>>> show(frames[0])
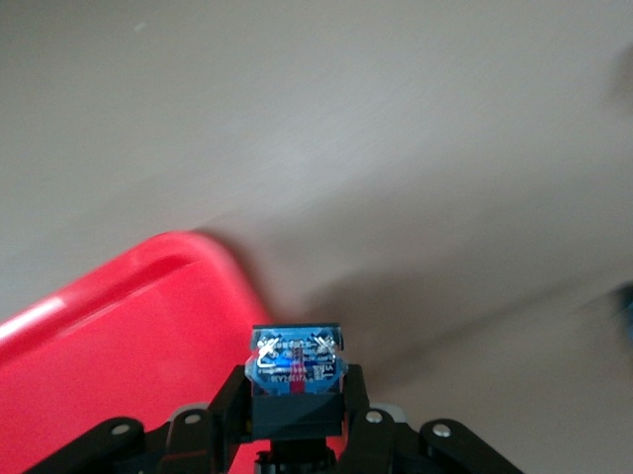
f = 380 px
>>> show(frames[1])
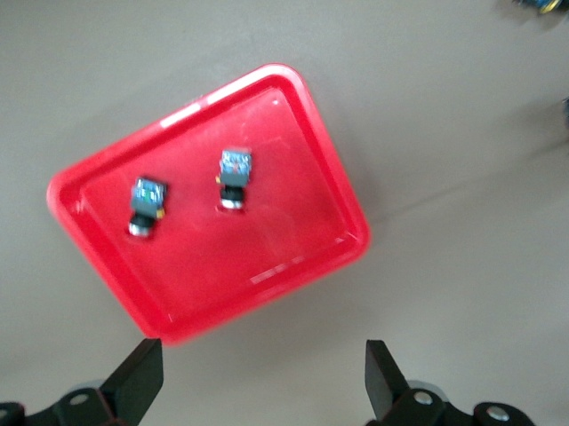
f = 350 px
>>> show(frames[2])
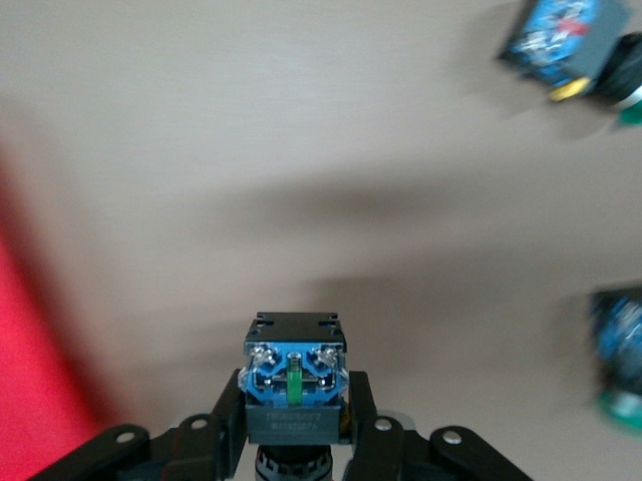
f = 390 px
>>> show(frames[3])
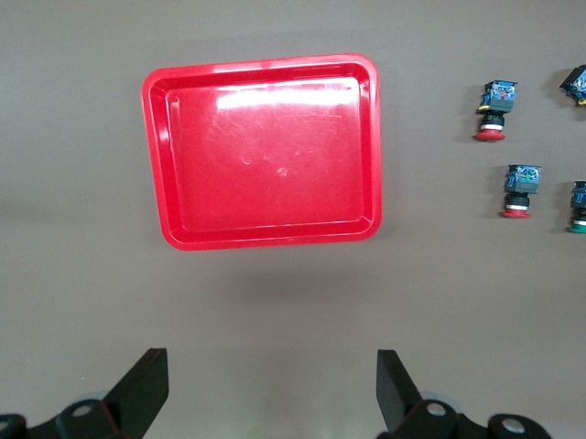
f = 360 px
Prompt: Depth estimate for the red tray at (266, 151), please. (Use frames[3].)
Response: Roughly 53.1 cm from the viewpoint.

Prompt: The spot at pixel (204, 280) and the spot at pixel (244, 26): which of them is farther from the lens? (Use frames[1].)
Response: The spot at pixel (204, 280).

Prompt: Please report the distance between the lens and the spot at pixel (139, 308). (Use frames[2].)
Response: Somewhere near 22.6 cm.

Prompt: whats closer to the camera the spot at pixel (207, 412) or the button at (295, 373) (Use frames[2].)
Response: The closer one is the button at (295, 373).

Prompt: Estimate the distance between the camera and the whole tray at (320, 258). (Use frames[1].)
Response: That's 45.9 cm.

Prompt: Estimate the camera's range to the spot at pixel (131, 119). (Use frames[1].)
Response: That's 40.7 cm.

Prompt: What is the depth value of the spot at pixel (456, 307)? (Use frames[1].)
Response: 51.7 cm or so.

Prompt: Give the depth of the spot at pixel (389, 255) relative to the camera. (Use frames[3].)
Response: About 56.4 cm.

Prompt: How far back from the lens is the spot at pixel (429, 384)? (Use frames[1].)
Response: 55.5 cm, roughly.

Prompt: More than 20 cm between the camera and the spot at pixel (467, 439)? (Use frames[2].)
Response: no

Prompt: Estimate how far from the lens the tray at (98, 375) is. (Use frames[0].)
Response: Maybe 27.0 cm.

